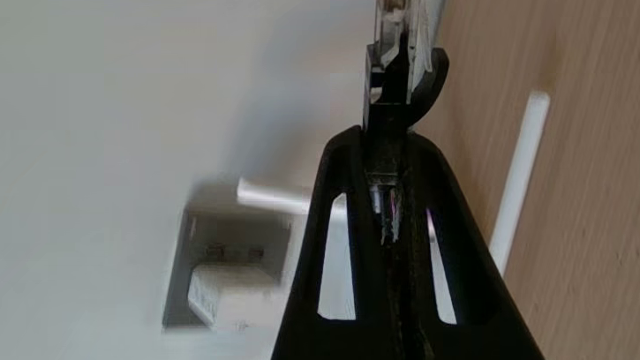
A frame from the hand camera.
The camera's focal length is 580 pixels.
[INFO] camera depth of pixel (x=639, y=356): 341mm
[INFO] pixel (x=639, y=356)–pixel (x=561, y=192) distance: 115mm
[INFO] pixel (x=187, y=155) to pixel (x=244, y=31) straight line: 98mm
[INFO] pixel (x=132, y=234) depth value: 401mm
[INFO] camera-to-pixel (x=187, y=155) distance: 409mm
